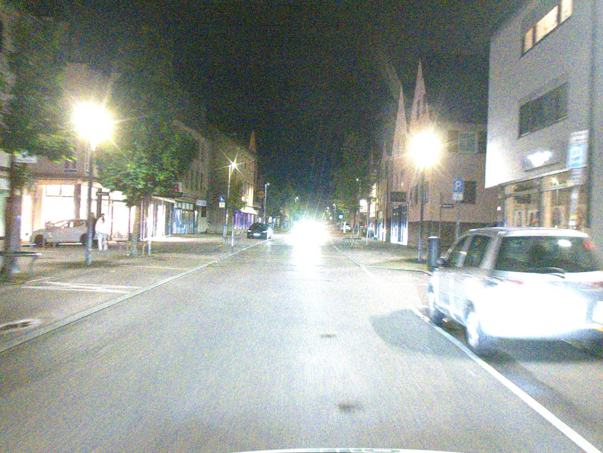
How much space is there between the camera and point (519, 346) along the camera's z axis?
7220mm

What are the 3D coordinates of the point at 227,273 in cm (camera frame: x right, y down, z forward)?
(-238, 144, 1978)

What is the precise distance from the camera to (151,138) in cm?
2375

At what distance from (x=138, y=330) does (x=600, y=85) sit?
13.4m

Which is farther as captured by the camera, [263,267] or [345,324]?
[263,267]

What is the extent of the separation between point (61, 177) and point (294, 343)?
3249cm

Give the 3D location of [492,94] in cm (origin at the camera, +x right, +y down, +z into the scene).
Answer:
(794, -521, 2507)

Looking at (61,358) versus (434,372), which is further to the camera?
(61,358)

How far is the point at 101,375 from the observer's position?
623cm

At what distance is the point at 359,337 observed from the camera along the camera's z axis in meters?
8.50

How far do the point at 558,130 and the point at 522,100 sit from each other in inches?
138

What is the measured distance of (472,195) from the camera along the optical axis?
36.3 m

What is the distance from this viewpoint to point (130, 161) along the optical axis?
2341 centimetres

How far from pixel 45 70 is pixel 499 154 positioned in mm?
16687

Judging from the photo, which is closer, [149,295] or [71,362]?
[71,362]

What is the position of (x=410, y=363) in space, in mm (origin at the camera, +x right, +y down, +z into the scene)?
(1245, 1492, 6920)

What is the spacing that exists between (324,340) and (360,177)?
3345cm

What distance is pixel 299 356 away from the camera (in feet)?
23.9

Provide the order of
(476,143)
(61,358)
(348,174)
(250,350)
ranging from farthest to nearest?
(348,174) → (476,143) → (250,350) → (61,358)

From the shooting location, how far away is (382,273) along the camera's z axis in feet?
66.4

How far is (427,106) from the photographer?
127 feet

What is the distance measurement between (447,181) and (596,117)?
20.5 meters

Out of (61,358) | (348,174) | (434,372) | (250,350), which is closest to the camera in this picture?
(434,372)
